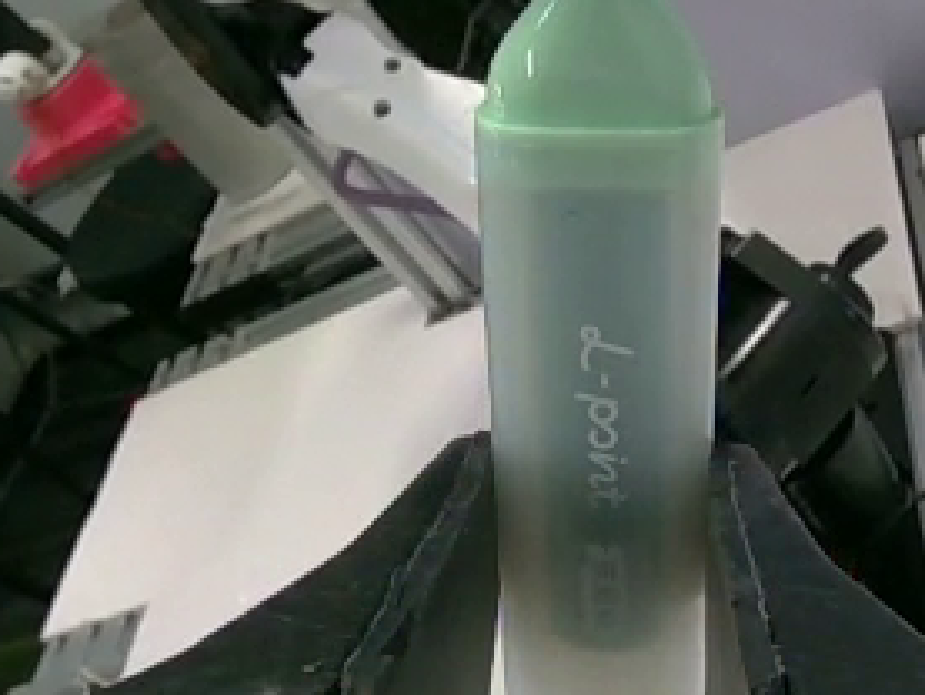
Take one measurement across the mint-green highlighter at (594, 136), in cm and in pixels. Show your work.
Physical span ≈ 2.3 cm
Edge pixels: (478, 144), (718, 128)
Span in the image = √((718 - 478)² + (144 - 128)²) = 241 px
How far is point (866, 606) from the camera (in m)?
0.096
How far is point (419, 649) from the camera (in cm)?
9.3
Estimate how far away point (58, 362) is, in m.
2.807
